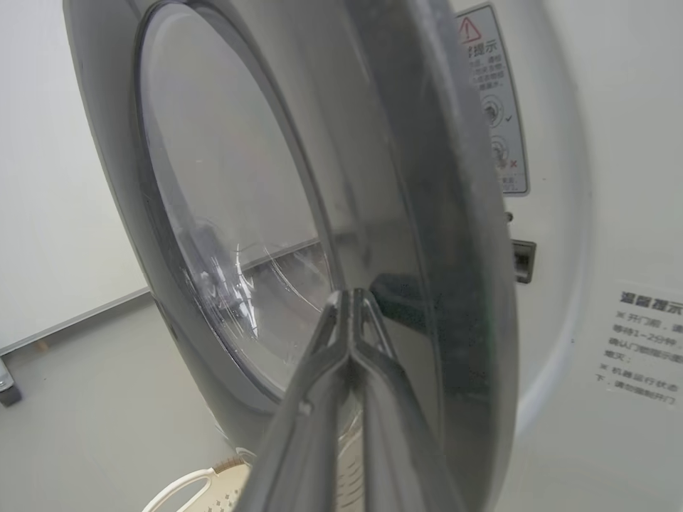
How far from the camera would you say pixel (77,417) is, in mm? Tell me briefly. In this image, the depth of pixel (77,417) is roughly 742 mm.
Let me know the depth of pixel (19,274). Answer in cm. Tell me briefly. From where the picture was taken, pixel (19,274) is about 96.2 cm away.
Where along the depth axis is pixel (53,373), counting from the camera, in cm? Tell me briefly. Seen from the camera, pixel (53,373) lies at a depth of 88.7 cm.
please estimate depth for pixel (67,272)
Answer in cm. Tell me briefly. Pixel (67,272) lies at roughly 105.3 cm from the camera.
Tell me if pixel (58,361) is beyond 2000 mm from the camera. no
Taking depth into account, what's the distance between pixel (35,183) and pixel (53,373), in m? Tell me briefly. Straight-line distance, pixel (35,183) to pixel (53,373): 0.505 m.
